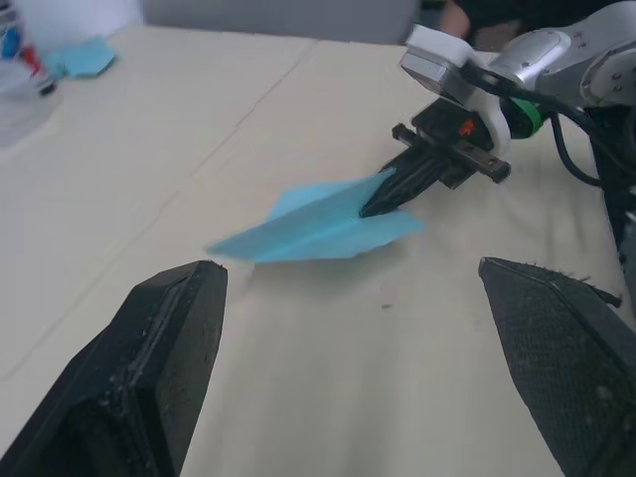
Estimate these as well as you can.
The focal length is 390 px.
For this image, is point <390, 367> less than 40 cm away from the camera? yes
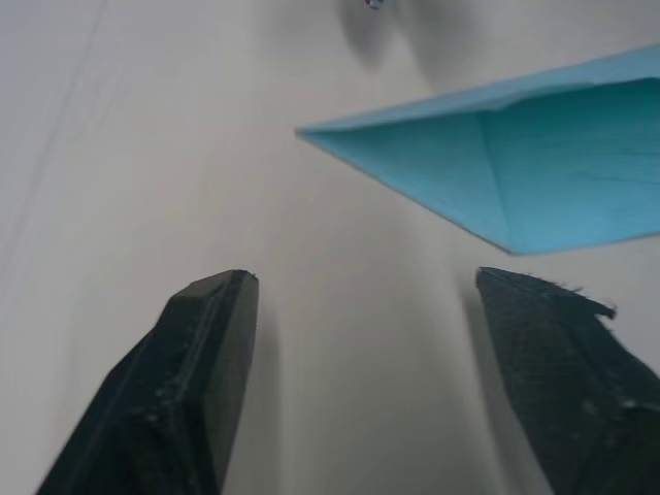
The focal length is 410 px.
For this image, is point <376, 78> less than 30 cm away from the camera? yes
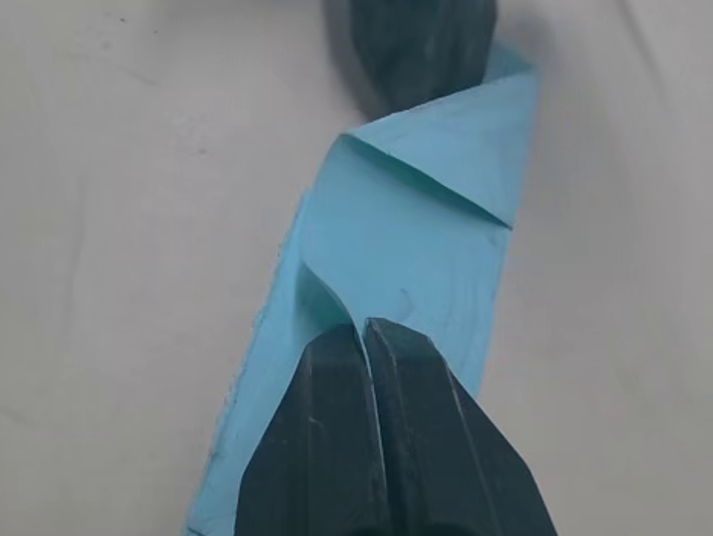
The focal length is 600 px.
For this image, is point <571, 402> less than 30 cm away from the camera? yes
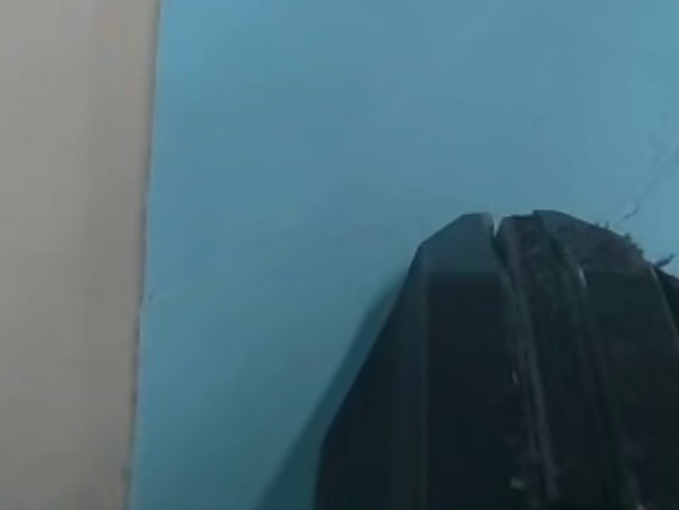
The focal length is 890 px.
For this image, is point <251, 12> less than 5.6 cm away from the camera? no
